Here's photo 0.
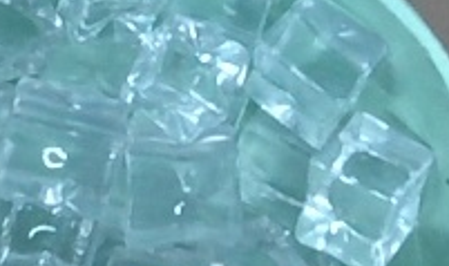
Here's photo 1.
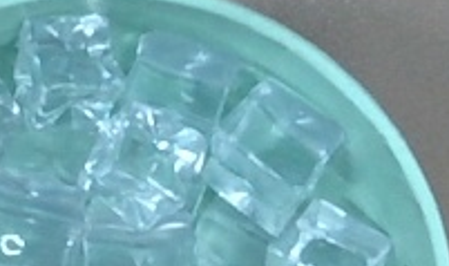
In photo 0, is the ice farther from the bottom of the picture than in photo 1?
yes
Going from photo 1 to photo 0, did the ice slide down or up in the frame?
up
